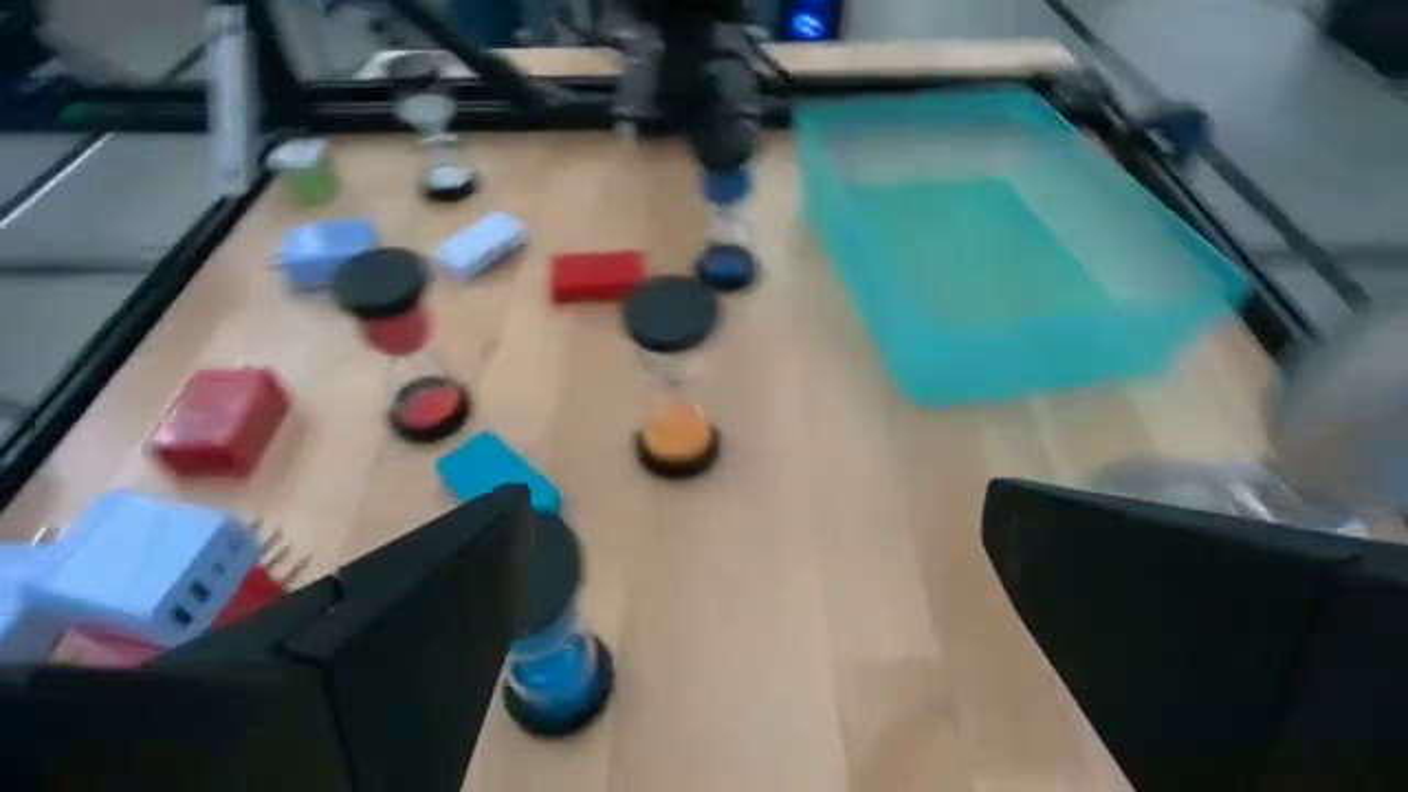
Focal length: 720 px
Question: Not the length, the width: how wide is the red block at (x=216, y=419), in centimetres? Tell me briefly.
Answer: Edge to edge, the red block at (x=216, y=419) spans 5.5 cm.

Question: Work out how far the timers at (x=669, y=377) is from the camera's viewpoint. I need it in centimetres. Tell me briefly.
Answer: The timers at (x=669, y=377) appears at a camera distance of 33.7 cm.

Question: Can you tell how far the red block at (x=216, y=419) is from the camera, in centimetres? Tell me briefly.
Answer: In camera coordinates, the red block at (x=216, y=419) has a depth of 37.5 cm.

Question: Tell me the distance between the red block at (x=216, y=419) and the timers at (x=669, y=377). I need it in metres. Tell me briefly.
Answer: Straight-line distance, the red block at (x=216, y=419) to the timers at (x=669, y=377): 0.245 m.

